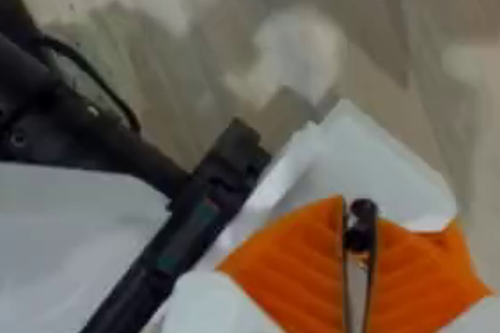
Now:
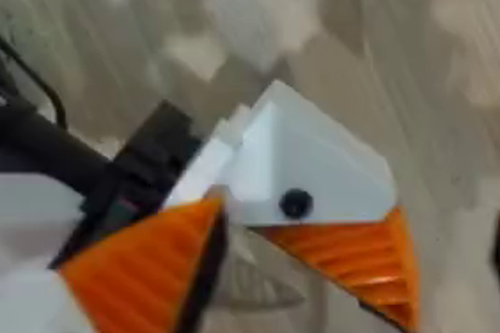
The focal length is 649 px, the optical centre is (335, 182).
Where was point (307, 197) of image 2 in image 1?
[374, 207]
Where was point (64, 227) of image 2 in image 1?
[154, 223]
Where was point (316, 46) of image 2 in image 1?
[364, 78]
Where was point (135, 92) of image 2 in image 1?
[191, 119]
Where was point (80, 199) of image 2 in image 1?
[166, 200]
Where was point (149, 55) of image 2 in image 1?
[206, 81]
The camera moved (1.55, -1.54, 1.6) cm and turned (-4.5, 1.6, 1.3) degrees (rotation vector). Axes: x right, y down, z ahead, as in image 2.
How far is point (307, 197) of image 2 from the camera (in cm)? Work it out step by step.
In image 1: (374, 207)
Lens distortion: small
Without the rotation = (374, 207) rotated by (4.5, -1.6, -1.3) degrees = (356, 155)
Parallax in x = 356 - 307 = 49 px
Pixels from centre = 356 - 335 = 21 px
Depth = (focal length · move right - pixels from centre · move ahead) / parallax = (649 · 1.55 - 21 · 1.6) / 49 = (1005.95 - 33.6) / 49 = 972.35 / 49 = 19.8 cm
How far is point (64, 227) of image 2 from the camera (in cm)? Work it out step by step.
In image 1: (154, 223)
Lens distortion: small
Without the rotation = (154, 223) rotated by (4.5, -1.6, -1.3) degrees = (135, 176)
Parallax in x = 135 - 64 = 71 px
Pixels from centre = 135 - 335 = -200 px
Depth = (focal length · move right - pixels from centre · move ahead) / parallax = (649 · 1.55 - (-200) · 1.6) / 71 = (1005.95 - (-320)) / 71 = 1325.95 / 71 = 18.7 cm
